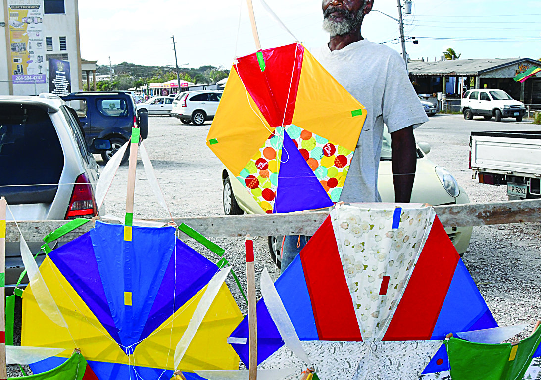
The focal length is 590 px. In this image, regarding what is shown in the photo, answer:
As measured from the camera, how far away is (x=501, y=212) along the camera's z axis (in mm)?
2578

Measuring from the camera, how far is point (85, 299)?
2106 mm

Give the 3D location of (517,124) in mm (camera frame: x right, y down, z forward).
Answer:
(11452, -3049, 27792)

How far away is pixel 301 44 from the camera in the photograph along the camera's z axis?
2.53 metres

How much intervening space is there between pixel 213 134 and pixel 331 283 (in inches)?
31.3

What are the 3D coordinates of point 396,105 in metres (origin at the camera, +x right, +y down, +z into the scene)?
(0.55, -0.37, 2.61)

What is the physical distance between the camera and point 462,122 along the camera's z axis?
94.0 feet

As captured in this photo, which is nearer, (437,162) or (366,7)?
(366,7)

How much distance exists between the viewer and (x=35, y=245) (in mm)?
3320

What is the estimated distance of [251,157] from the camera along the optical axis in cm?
244

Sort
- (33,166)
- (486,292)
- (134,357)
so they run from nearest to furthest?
(134,357) < (33,166) < (486,292)

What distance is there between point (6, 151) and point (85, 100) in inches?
427

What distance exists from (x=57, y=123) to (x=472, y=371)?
9.29 feet

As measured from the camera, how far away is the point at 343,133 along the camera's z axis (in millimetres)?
2459

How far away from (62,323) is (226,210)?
506 cm

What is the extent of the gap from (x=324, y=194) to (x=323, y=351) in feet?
2.22

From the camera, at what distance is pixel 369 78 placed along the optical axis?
103 inches

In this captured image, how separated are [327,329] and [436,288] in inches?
16.5

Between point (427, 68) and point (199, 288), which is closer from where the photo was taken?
point (199, 288)

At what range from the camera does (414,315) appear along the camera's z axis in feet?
7.04

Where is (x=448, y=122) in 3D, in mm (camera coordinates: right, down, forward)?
(8373, -3162, 28073)

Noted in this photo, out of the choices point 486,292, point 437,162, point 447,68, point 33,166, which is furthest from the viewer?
point 447,68
